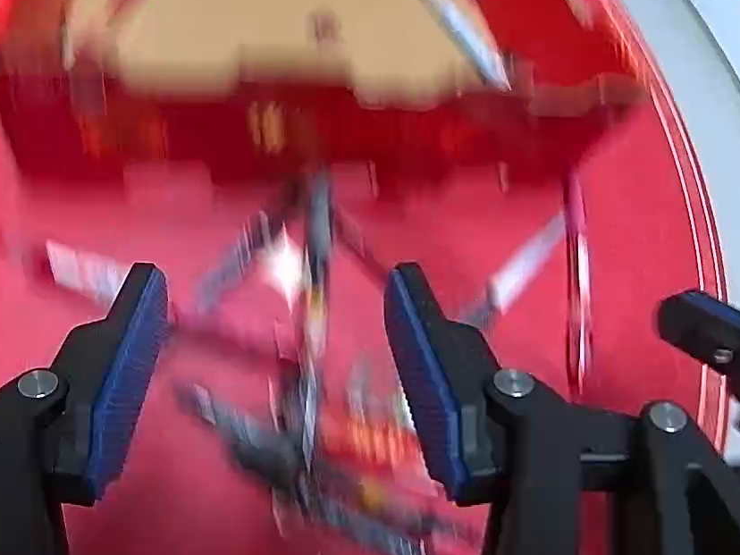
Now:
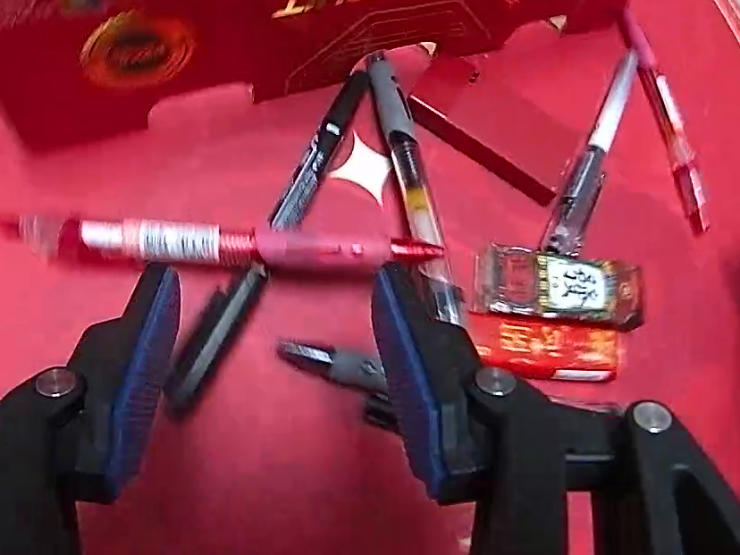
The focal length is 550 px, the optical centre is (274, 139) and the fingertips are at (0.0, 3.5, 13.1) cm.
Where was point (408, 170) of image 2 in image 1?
[316, 283]
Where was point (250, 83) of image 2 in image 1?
[210, 167]
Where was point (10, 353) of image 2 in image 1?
out of view
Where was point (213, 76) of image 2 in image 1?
[180, 157]
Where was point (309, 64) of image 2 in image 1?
[263, 172]
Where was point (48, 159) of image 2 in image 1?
[39, 194]
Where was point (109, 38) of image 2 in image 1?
[103, 126]
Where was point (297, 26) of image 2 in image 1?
[256, 142]
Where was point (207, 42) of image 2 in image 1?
[180, 142]
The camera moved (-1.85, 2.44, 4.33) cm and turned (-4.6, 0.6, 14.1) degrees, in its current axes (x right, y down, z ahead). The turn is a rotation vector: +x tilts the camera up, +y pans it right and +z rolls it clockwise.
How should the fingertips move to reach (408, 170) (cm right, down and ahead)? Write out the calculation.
In image 1: (316, 283)
Lens distortion: small
Without the rotation = (316, 283) rotated by (4.6, -0.6, -14.1) degrees = (337, 223)
Disparity in x = 337 − 408 = -71 px
Pixels from centre = 337 − 274 = 63 px
Depth = (focal length × move right − pixels from centre × move ahead) ÷ disparity = (550 × (-1.85) − 63 × 4.33) ÷ (-71) = (-1017.5 − 272.79) ÷ (-71) = -1290.29 ÷ (-71) = 18.2 cm
Right of the camera ≈ 4.6 cm
Down from the camera ≈ 1.0 cm
Offset = (right, down, depth) − fingertips = (4.6, 1.0, 18.2) − (0.0, 3.5, 13.1) = (4.6, -2.5, 5.1) cm
Is that point where the fingertips would close? no
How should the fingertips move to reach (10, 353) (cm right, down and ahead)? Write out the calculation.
In image 1: out of view, so can't triangulate
Depth by eye ≈ 14.5 cm
Right of the camera ≈ -8.1 cm
Down from the camera ≈ 6.5 cm
Offset = (right, down, depth) − fingertips = (-8.1, 6.5, 14.5) − (0.0, 3.5, 13.1) = (-8.1, 3.0, 1.4) cm
Is that point where the fingertips would close? no
